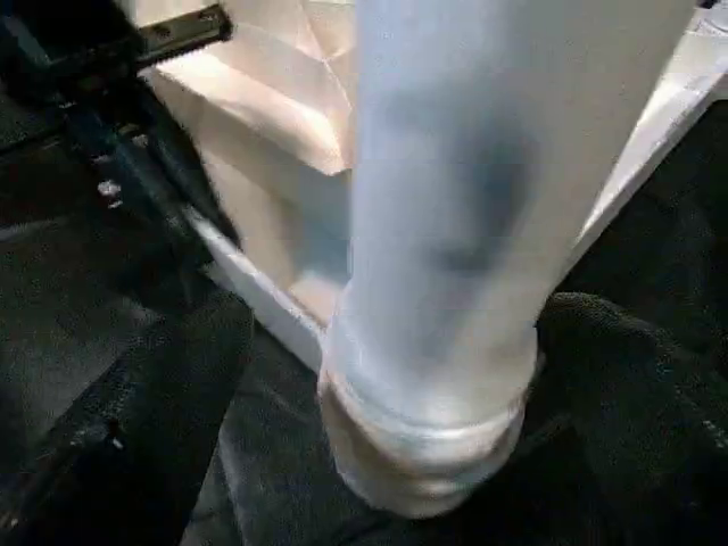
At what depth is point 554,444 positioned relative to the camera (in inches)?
6.54

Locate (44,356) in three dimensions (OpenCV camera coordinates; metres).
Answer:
(-0.135, 0.033, 0.189)

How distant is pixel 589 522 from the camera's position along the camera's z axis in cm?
14.9

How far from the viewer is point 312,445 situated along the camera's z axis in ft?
0.539

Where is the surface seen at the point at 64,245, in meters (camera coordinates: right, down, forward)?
(-0.156, -0.017, 0.232)

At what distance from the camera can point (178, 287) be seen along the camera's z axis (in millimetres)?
216

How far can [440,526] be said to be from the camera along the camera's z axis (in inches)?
5.83

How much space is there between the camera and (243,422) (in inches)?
6.72

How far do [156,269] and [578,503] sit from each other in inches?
8.15

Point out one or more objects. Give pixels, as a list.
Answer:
- leg (456, 226)

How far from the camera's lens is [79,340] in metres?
0.195

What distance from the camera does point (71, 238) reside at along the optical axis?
0.236 meters
